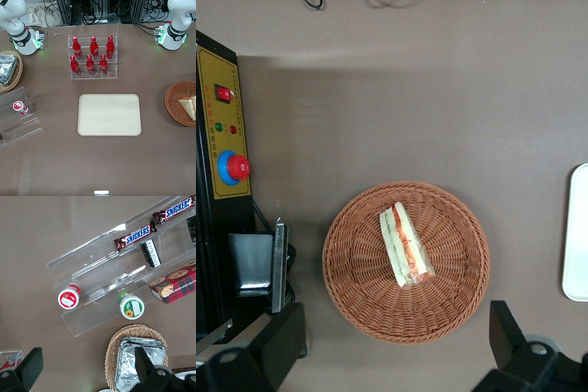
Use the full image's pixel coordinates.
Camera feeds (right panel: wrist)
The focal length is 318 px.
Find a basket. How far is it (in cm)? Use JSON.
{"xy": [454, 302], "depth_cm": 59.2}
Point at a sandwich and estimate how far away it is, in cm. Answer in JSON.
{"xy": [404, 245], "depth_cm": 51.2}
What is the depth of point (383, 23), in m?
0.570
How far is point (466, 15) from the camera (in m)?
0.569
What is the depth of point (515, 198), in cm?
60.1
